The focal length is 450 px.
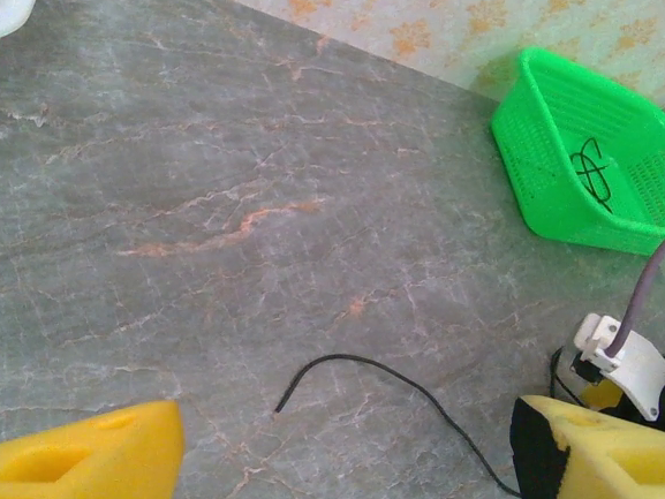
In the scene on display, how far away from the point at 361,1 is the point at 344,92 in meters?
0.107

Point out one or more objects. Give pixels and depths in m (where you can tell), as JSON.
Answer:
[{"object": "green basket", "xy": [529, 149], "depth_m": 0.534}, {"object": "cable", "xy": [346, 356]}]

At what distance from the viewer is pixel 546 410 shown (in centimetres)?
8.0

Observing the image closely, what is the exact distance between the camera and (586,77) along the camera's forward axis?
624mm

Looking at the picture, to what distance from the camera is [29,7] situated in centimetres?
24.2

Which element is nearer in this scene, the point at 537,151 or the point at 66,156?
the point at 66,156

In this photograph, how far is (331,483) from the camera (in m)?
0.305

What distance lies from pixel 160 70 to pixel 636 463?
427mm

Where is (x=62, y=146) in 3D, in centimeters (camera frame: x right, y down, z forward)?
(-19.2, -7.3, 32.4)

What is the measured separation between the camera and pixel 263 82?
45.1 centimetres

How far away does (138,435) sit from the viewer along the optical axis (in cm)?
7.8

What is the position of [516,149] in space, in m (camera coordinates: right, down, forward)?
(0.229, -0.124, 0.557)

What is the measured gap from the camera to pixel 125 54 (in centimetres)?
38.6

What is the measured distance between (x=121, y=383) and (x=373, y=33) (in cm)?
47.2

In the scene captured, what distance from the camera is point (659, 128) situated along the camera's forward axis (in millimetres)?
704

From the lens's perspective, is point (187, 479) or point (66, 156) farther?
point (66, 156)

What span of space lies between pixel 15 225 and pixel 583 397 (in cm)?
50.7

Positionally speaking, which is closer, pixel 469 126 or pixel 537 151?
pixel 537 151
